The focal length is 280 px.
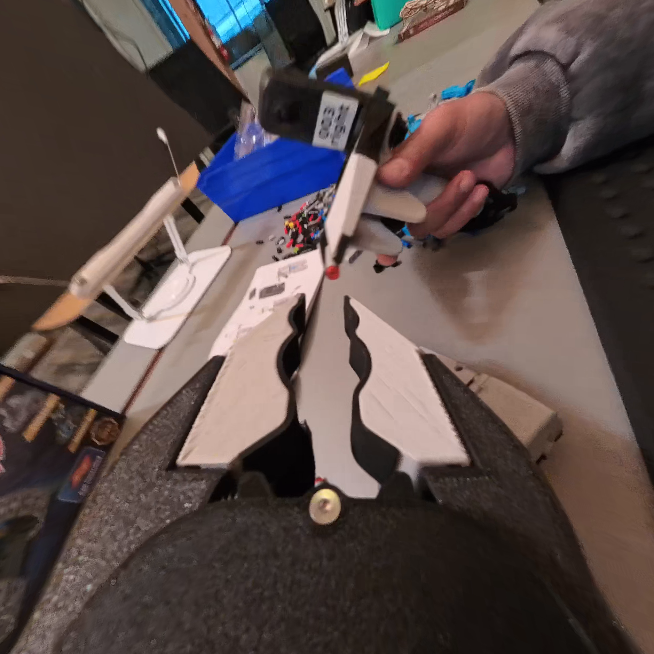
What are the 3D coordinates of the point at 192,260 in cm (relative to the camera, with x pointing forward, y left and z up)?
(58.7, 28.1, 14.0)

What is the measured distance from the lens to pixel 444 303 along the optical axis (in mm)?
244

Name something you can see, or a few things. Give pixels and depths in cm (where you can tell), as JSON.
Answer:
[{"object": "blue bin", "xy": [270, 179], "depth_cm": 49.1}, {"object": "open instruction booklet", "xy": [281, 280], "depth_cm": 38.4}, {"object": "grey flat block", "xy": [501, 406]}]

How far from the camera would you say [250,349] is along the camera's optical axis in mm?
97

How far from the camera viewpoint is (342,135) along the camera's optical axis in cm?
24.4

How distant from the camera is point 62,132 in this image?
358 millimetres

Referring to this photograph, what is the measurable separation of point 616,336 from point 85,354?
10.854 ft

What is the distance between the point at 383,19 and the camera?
1005 millimetres

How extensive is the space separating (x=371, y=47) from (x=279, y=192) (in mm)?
911

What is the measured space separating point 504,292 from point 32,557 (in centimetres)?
49.3

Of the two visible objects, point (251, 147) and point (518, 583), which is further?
point (251, 147)

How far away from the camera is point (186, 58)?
1.39 meters

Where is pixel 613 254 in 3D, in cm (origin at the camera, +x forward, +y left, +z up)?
(18.3, -18.8, 4.8)

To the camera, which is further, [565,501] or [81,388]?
[81,388]

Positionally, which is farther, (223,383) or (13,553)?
(13,553)

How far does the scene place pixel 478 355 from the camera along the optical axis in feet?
0.67

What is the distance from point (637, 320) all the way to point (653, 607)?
132 millimetres

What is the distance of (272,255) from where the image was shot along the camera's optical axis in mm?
442
